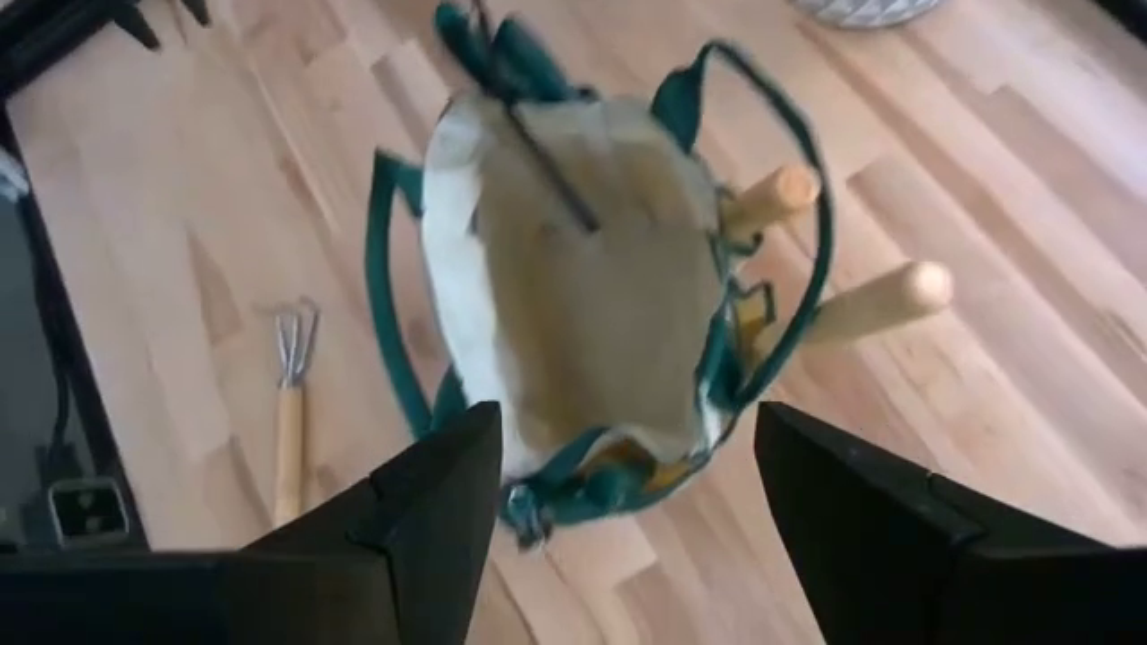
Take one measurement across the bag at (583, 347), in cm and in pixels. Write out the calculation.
Physical size ~ 18.6 cm
Edges: (560, 523), (616, 98)
Size in pixels = sqrt((616 - 560)**2 + (523 - 98)**2) = 429 px
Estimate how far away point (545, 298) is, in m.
0.389
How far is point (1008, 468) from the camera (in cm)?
31.4
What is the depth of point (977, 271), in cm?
33.8
